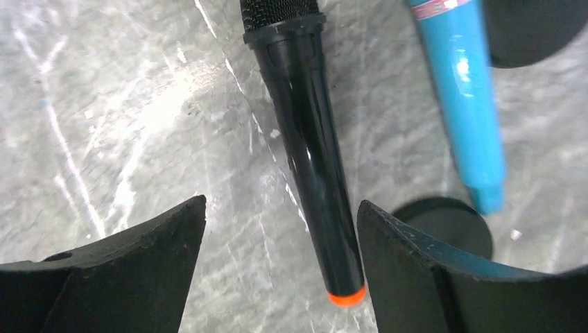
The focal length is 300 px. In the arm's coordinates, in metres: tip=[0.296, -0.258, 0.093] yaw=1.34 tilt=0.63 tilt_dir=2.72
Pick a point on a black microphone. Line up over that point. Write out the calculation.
Black microphone: pixel (282, 22)
Where the gripper would land: (271, 162)
Offset right in the picture: about 0.004 m
Offset up in the picture: about 0.089 m
Picture right, in the arm's axes = (cos(yaw), sin(yaw)) = (cos(1.34), sin(1.34)) = (0.229, 0.973)
Picture up, in the arm's axes = (-sin(yaw), cos(yaw)) = (-0.973, 0.229)
Move = offset right * picture right + offset up * picture up = 0.004 * (0.229, 0.973) + 0.089 * (-0.973, 0.229) = (-0.086, 0.024) m
New position = tip + move = (0.296, -0.258) + (-0.086, 0.024) = (0.210, -0.234) m
Distance to move = sqrt((-0.086)^2 + 0.024^2) = 0.089 m
Lined up already (within 0.02 m)? 0.089 >= 0.02, so no
